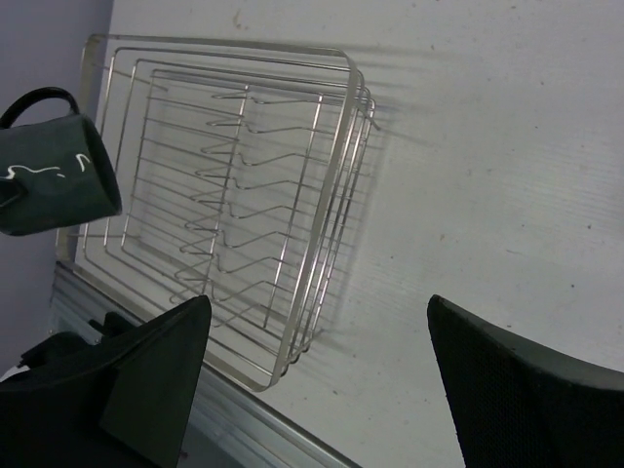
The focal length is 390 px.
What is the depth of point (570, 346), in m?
0.315
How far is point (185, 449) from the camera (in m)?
0.567
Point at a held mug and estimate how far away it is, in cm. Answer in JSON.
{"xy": [54, 175], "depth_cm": 29.0}
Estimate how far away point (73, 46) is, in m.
0.641
